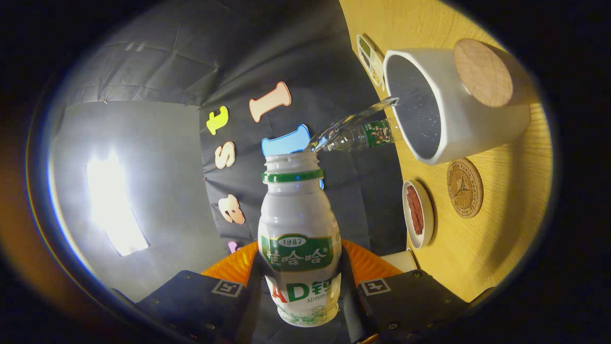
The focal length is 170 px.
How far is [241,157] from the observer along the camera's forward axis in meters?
1.014

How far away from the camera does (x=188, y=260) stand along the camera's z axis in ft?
3.647

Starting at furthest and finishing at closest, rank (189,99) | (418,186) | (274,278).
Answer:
(189,99) → (418,186) → (274,278)

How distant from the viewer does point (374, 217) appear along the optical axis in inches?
26.09

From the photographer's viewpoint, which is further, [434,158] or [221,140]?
[221,140]

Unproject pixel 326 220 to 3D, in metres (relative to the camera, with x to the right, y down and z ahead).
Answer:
(0.012, 0.033, 0.097)

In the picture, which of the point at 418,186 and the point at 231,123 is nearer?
the point at 418,186

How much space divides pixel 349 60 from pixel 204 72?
89.0 cm

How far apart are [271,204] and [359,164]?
0.641 metres

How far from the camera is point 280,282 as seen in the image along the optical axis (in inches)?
3.54

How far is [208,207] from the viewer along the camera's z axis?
134.8 centimetres

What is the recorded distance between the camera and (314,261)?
89 millimetres

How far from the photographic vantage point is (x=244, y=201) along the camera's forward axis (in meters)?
1.020

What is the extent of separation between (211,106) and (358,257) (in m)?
1.404

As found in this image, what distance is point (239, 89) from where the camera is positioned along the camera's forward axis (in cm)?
94.1

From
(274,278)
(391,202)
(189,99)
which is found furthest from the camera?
(189,99)

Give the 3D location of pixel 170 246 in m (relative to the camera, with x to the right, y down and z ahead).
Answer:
(-1.180, 0.746, 1.021)

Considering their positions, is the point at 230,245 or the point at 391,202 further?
the point at 230,245

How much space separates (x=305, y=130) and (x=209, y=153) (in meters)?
0.834

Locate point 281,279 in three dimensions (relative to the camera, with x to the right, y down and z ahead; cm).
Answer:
(-1.5, 7.9, 8.9)

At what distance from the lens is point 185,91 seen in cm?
90.2

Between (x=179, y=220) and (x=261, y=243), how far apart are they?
1540 mm

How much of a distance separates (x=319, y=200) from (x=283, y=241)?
0.035 meters
